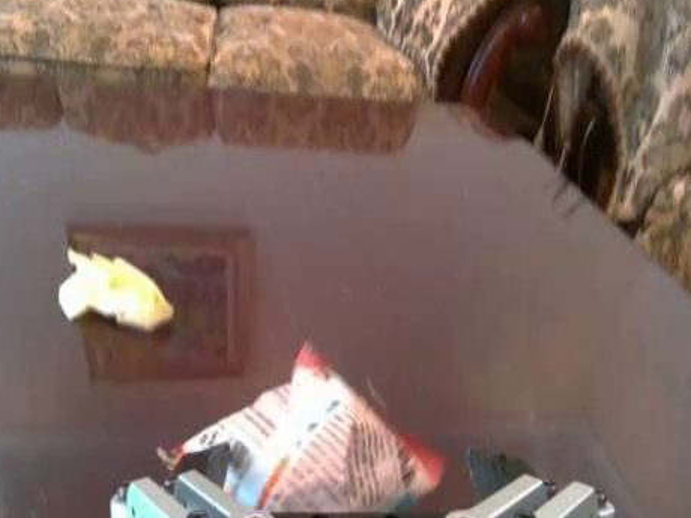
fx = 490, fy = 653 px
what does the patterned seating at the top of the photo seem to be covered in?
patterned fabric
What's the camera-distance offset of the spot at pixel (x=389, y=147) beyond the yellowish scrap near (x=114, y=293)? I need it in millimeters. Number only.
326
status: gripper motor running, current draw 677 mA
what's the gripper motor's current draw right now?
677 mA
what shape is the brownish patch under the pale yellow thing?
roughly rectangular
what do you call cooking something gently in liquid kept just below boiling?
simmering
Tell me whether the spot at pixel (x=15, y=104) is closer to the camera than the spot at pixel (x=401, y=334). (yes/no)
No.
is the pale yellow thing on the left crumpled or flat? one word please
crumpled
